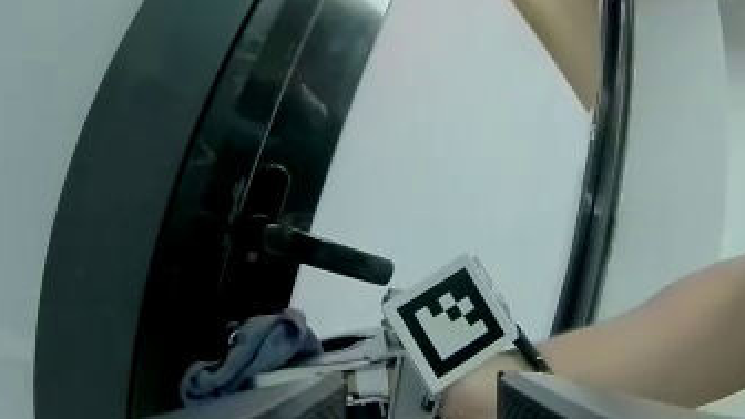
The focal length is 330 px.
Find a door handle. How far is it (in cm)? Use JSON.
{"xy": [327, 256], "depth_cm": 25.6}
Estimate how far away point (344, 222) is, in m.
0.332
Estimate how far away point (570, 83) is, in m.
0.671
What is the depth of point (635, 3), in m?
0.938
